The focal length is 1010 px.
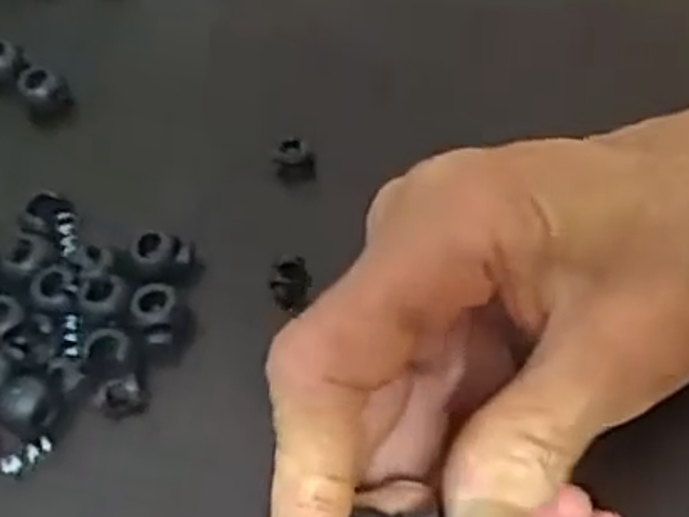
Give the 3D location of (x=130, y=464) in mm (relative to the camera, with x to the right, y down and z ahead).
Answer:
(-56, 54, 278)

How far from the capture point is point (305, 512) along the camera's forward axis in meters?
0.193

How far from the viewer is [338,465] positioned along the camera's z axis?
0.196m

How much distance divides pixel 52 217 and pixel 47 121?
0.048 metres

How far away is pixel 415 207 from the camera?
0.201 metres

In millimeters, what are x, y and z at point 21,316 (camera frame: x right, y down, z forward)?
(-90, 16, 293)

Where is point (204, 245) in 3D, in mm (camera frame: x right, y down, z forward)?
(-42, -4, 310)

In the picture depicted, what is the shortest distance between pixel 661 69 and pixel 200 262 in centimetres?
22.1

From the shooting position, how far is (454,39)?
0.405 metres

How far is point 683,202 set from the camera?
20.3 cm

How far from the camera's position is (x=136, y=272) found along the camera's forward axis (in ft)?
0.971

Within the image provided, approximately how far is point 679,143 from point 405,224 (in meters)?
0.065

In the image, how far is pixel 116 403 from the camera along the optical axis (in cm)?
28.3

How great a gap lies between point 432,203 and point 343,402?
42 mm

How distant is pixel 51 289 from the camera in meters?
0.296

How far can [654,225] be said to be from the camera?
19.8 centimetres
